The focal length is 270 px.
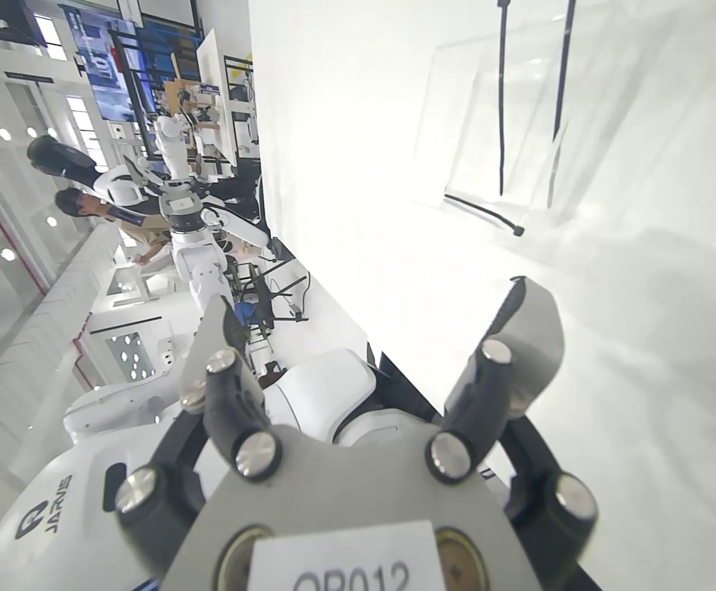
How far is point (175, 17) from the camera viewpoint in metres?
3.747

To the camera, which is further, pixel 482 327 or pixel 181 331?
pixel 181 331

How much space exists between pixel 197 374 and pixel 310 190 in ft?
1.356

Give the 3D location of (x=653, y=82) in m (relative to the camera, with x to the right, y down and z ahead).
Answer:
(0.131, -0.091, 0.113)

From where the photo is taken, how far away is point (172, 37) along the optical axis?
369.1 centimetres

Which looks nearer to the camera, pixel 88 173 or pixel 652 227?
pixel 652 227

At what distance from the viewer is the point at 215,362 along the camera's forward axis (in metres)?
0.083

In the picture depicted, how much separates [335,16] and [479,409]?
0.422 meters

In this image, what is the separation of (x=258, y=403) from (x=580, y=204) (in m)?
0.188

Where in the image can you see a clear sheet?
[466, 122]

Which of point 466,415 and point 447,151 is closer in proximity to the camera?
point 466,415

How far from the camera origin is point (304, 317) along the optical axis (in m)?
2.951

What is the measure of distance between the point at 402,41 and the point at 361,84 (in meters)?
0.068

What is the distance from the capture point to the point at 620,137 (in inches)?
4.93

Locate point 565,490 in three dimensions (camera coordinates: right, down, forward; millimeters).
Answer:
(50, 52, 63)

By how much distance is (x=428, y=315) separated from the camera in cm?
26.0

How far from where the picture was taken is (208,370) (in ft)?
0.267

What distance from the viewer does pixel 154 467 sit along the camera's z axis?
65 mm
